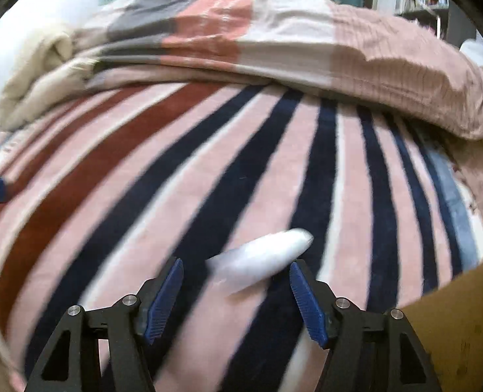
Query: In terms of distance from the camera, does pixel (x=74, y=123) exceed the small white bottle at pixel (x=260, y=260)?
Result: yep
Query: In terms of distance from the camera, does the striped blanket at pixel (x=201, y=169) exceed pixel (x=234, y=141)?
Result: nope
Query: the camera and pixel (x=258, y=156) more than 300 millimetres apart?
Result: nope
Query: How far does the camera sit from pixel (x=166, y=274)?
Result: 8.9 centimetres
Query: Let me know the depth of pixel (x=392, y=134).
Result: 27.3 centimetres
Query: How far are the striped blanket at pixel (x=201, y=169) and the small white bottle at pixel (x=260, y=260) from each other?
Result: 10.1 centimetres
